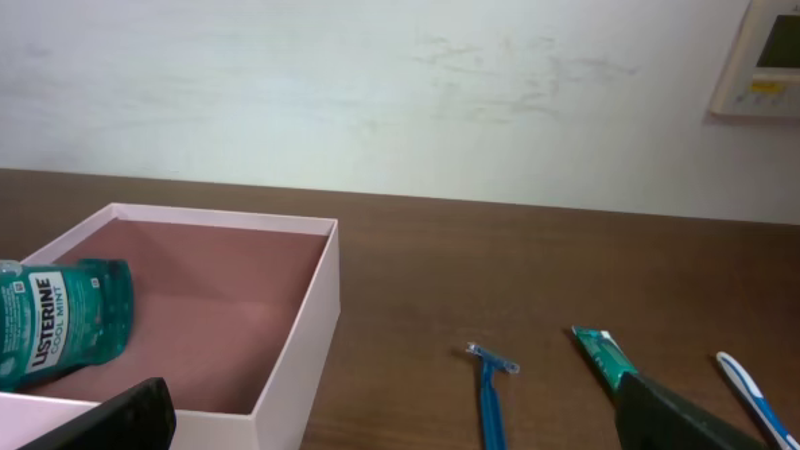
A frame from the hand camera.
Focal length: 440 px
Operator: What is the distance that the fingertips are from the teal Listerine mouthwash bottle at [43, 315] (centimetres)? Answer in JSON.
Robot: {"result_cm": 27.0}
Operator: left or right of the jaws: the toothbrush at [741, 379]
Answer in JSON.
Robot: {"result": "right"}
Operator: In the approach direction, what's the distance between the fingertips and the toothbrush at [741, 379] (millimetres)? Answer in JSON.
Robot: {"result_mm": 182}
